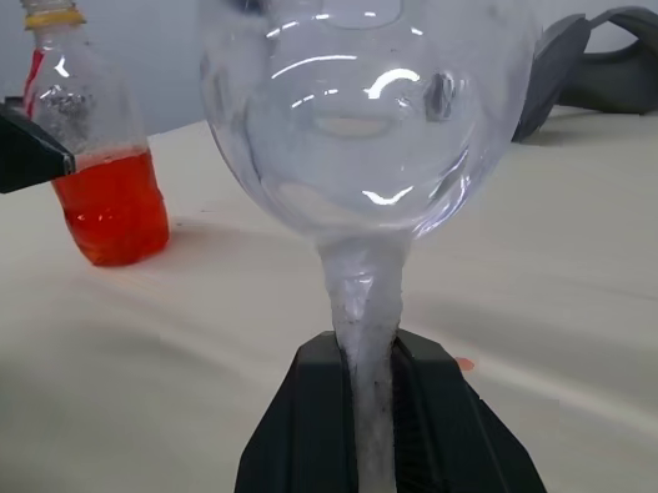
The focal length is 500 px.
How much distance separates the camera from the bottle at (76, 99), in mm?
around 291 millimetres

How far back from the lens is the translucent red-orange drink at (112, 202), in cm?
around 31.4 centimetres

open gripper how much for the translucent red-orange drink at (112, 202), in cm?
around 6.4 centimetres

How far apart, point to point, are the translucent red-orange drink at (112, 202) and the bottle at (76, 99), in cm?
around 6.3 centimetres

